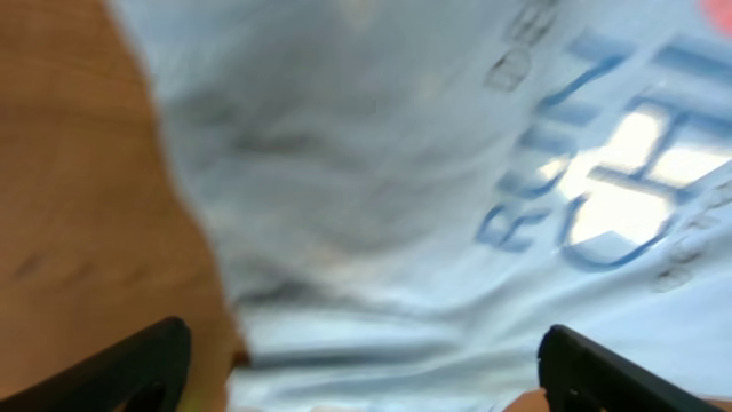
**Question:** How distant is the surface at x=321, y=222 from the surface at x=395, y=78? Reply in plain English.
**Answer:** Roughly 0.082 meters.

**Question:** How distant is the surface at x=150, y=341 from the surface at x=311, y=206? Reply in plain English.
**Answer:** Roughly 0.121 meters.

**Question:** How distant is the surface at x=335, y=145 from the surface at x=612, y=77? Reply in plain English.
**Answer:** Roughly 0.128 meters.

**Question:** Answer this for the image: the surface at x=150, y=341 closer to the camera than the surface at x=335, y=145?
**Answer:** Yes

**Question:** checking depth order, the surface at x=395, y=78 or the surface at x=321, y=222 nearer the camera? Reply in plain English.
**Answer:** Looks like the surface at x=395, y=78.

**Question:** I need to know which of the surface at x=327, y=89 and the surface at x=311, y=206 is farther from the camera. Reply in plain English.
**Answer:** My answer is the surface at x=311, y=206.

